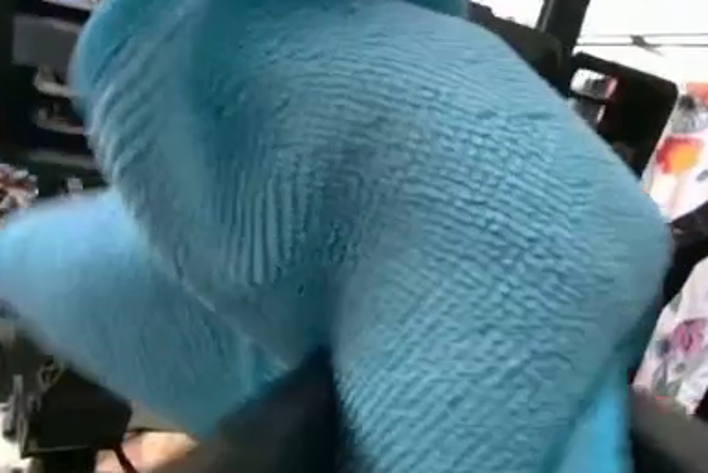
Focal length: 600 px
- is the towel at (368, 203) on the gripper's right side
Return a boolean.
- False
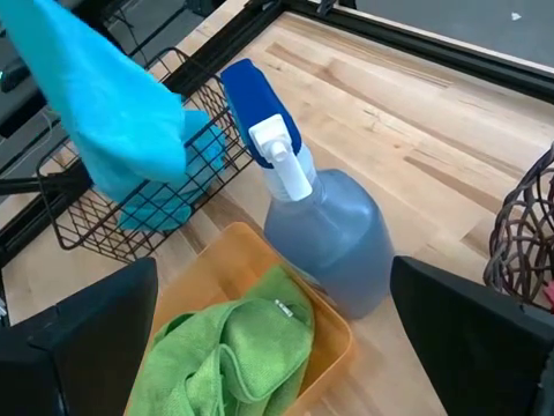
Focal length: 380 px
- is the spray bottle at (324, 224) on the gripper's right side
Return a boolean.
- True
